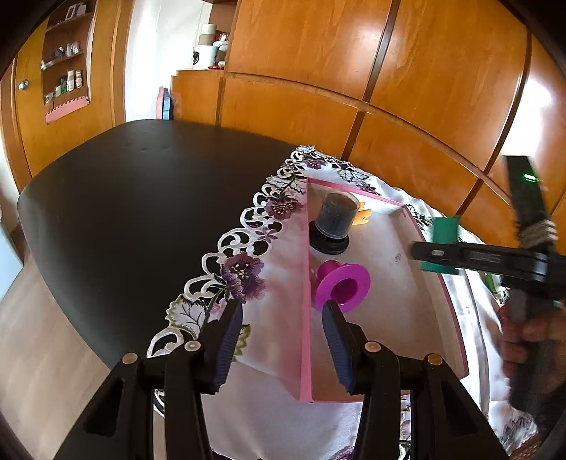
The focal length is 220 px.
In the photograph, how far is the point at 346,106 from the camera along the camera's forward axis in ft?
1.432

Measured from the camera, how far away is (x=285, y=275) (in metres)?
0.233

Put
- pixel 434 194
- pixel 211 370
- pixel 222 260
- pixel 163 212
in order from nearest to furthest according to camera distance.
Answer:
pixel 211 370, pixel 222 260, pixel 163 212, pixel 434 194

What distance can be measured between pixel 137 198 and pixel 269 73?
1.465 ft

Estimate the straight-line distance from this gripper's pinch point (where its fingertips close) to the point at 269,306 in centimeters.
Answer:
7.7

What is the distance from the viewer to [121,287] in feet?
0.592

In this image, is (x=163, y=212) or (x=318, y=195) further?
(x=318, y=195)

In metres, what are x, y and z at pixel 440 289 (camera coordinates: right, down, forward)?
(0.211, 0.056, 0.228)

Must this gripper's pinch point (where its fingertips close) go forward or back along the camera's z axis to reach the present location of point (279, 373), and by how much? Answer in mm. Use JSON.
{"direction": "forward", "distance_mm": 30}

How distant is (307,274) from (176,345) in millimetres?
136

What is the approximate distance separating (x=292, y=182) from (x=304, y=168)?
0.070 m

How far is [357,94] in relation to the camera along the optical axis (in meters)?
0.403

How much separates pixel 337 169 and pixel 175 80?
0.668 m

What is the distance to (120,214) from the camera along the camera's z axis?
9.83 inches

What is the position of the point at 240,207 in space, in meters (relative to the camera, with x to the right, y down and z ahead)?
(-0.059, -0.057, 0.302)

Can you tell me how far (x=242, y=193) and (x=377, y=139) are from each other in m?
0.381

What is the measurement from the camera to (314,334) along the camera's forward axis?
0.617 feet

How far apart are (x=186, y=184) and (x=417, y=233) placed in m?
0.380

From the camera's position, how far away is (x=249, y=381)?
0.496 ft

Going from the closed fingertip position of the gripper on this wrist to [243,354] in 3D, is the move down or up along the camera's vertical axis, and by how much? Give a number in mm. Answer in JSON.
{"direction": "down", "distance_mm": 55}

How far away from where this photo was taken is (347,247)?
0.906 ft

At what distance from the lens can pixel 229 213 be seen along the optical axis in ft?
0.947

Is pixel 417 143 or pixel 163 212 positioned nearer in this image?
pixel 163 212

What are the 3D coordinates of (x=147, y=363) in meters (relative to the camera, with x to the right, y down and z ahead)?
(-0.054, 0.047, 0.066)

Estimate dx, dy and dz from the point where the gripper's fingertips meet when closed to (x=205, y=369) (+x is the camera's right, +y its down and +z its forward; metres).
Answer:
(-0.028, 0.010, -0.063)

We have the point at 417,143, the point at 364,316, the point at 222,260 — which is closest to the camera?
the point at 364,316

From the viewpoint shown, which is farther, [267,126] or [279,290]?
[267,126]
